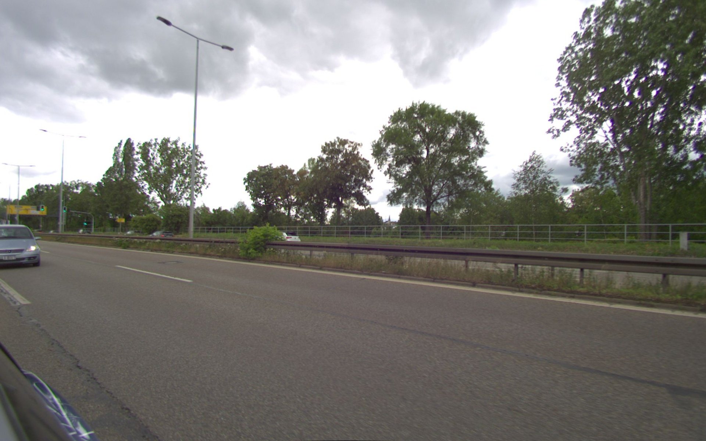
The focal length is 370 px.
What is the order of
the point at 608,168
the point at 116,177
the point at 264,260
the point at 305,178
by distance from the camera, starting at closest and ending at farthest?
the point at 264,260 → the point at 608,168 → the point at 305,178 → the point at 116,177

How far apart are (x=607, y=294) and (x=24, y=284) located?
520 inches

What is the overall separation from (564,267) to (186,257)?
590 inches

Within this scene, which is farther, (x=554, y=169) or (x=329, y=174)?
(x=329, y=174)

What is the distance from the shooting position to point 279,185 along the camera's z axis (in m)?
49.3

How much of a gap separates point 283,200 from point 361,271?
41227 mm

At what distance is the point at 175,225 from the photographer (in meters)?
63.0

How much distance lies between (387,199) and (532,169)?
49.4 feet

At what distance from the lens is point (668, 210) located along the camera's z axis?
2472cm

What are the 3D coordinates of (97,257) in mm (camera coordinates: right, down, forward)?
(-11788, 1769, 17335)

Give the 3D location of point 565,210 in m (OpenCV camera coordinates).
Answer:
(19.71, -0.82, 33.12)

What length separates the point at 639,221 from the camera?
24.8 meters

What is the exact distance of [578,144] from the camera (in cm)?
3034

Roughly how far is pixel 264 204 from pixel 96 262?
40630 mm

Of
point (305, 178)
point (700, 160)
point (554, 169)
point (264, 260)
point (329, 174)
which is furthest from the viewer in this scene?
point (305, 178)

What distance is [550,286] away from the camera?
7.53 metres

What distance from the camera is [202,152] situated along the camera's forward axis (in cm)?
7813

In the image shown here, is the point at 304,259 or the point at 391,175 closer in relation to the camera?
the point at 304,259

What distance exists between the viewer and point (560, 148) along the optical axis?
1239 inches

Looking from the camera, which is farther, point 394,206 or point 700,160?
point 394,206

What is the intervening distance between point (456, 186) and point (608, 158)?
1190 centimetres

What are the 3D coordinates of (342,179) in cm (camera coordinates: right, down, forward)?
(-57, -425, 4078)

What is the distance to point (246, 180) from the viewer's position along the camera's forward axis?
55.1m
